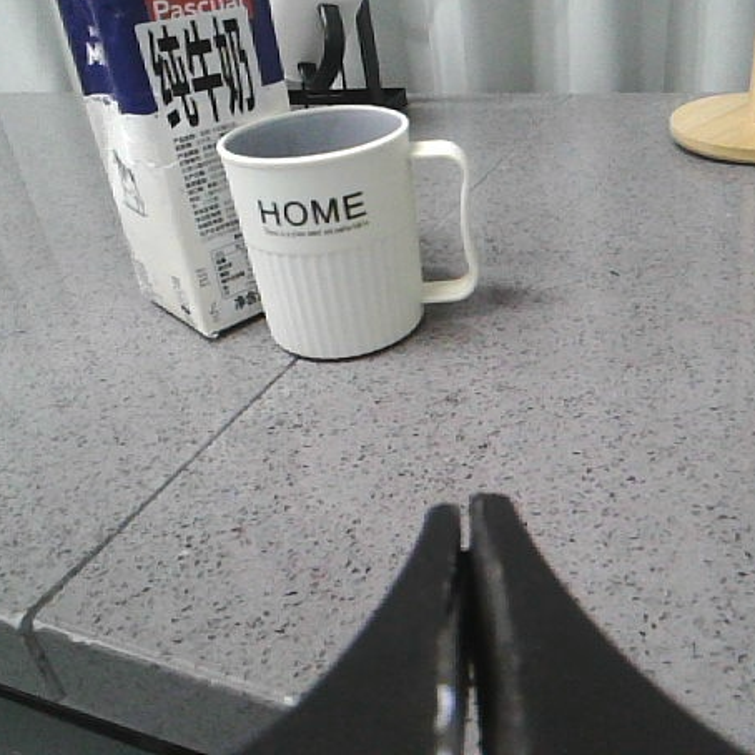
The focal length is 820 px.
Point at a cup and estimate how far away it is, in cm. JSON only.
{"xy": [321, 173], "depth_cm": 32.5}
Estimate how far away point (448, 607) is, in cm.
8.4
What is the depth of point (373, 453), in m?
0.313
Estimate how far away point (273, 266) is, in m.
0.354
